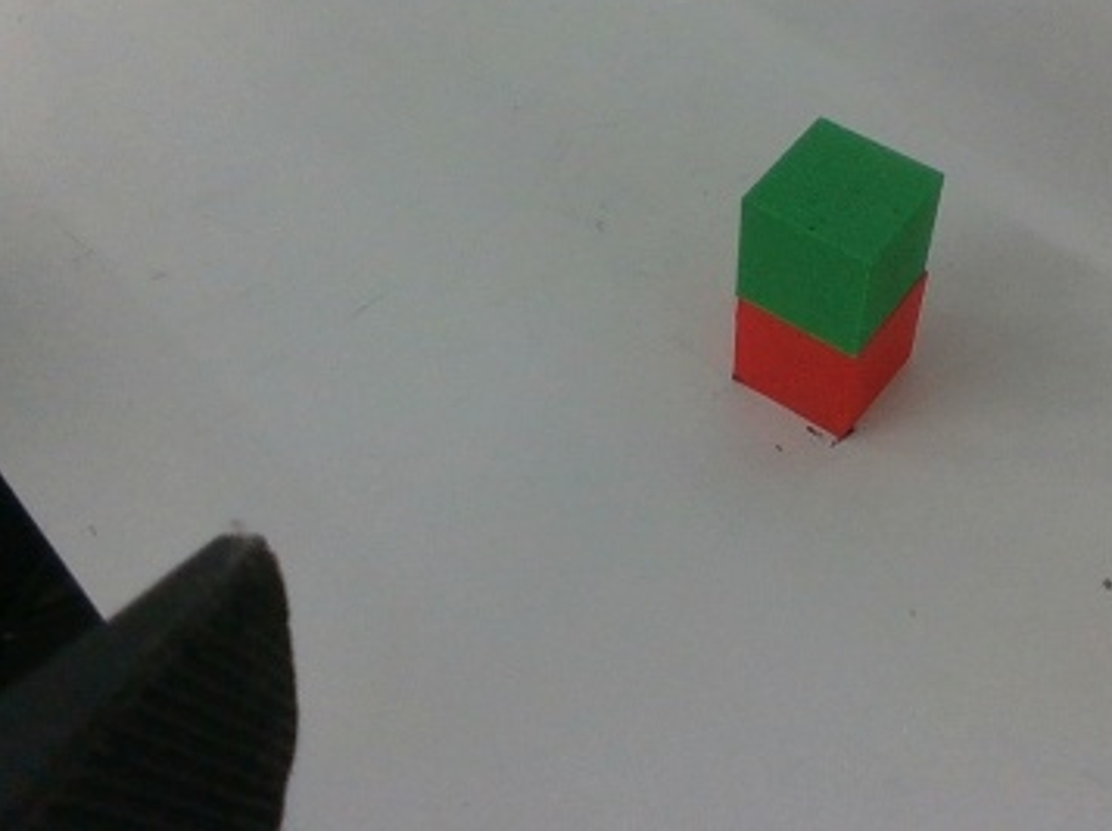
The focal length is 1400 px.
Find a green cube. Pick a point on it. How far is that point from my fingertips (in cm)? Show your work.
Where the fingertips would meet: pixel (711, 657), depth ≈ 11.9 cm
Green cube: pixel (842, 203), depth ≈ 46.1 cm
Ahead = object depth − fingertip depth = 46.1 − 11.9 = 34.2 cm
Right of the fingertips ≈ 6.4 cm
Down from the fingertips ≈ -5.6 cm
Distance = √(ahead² + right² + down²) = √(34.2² + 6.4² + (-5.6)²) = 35.2 cm
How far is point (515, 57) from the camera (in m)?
0.66
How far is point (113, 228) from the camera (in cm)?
59.1
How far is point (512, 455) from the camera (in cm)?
51.5
